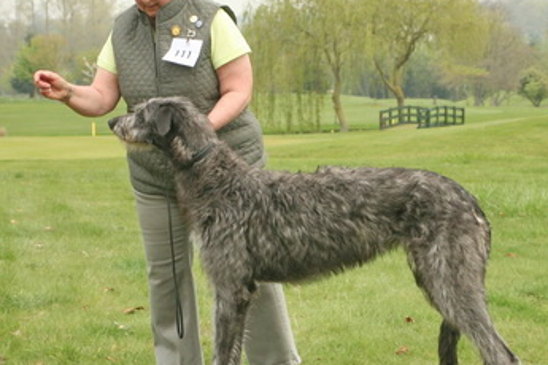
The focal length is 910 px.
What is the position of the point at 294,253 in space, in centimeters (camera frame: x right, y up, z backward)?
(12, -41, -525)

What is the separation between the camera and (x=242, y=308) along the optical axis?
17.4 feet

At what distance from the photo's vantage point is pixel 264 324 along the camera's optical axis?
5.81m

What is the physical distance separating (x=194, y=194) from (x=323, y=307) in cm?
287

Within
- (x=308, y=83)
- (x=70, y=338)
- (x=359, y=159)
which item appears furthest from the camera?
(x=308, y=83)

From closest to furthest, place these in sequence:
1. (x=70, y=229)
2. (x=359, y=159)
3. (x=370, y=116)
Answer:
(x=70, y=229), (x=359, y=159), (x=370, y=116)

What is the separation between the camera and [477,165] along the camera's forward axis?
67.7 feet

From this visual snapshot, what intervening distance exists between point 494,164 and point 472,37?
99.6 feet

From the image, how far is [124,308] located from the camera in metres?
8.06

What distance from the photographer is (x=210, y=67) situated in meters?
5.57

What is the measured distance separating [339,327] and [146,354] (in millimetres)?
1565

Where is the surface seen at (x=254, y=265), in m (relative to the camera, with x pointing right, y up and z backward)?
(-0.11, -0.48, -5.29)

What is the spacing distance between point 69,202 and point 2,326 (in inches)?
323

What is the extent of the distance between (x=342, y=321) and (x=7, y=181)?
13251 millimetres

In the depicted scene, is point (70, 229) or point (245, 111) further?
point (70, 229)

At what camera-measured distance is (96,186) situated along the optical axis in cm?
1798

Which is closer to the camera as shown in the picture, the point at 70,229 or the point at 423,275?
the point at 423,275

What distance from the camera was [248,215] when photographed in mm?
5257

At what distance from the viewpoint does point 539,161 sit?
863 inches

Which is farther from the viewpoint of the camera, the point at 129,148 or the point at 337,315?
the point at 337,315

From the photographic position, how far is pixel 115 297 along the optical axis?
8.44m

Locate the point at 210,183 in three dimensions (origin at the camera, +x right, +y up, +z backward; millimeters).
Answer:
(-369, -5, -5315)

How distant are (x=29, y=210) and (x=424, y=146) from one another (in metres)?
16.7
